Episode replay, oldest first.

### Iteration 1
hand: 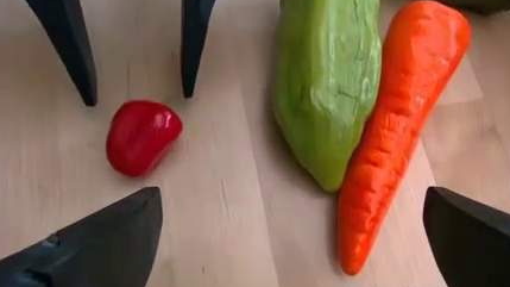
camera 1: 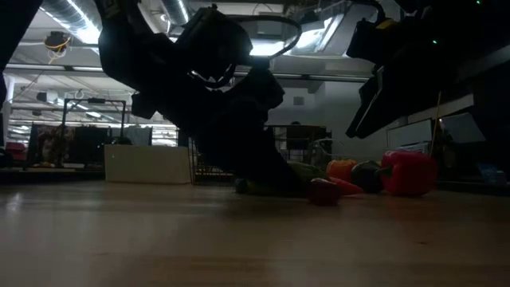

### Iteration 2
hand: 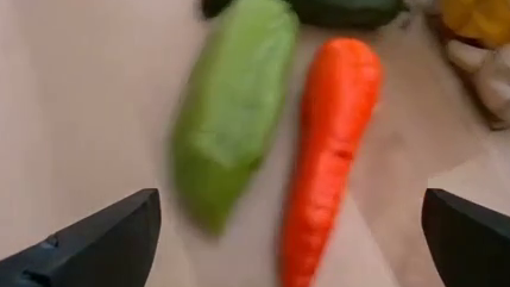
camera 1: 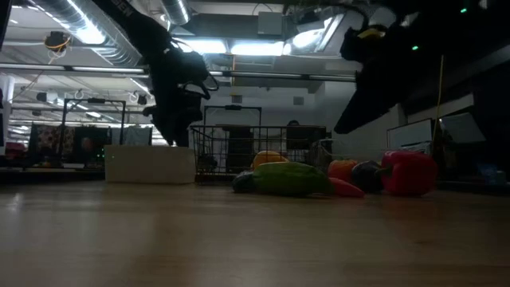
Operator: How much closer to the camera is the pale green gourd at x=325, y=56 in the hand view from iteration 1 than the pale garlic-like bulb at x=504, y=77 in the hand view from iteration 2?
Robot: 6.1 cm
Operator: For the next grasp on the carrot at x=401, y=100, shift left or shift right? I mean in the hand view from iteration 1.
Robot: right
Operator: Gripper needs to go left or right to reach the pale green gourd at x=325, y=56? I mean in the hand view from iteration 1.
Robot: right
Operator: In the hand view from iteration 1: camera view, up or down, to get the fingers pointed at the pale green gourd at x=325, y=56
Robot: up
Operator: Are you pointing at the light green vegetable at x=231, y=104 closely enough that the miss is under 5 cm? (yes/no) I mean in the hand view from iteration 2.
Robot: yes
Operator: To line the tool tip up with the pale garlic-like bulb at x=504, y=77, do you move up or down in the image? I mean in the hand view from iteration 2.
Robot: up
